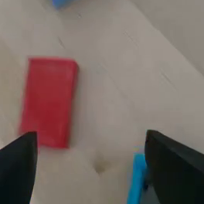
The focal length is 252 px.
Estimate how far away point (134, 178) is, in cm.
15.3
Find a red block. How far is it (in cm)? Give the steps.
Pixel: (49, 101)
Opposite edges: (42, 145), (54, 57)
Apparent size = sqrt((54 - 42)^2 + (145 - 57)^2) = 89 px
Actual size ≈ 6.1 cm
Distance = focal length * actual size / apparent size = 252 * 6.1 / 89 = 17.3 cm
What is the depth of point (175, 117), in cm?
16.3
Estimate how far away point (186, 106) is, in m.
0.16
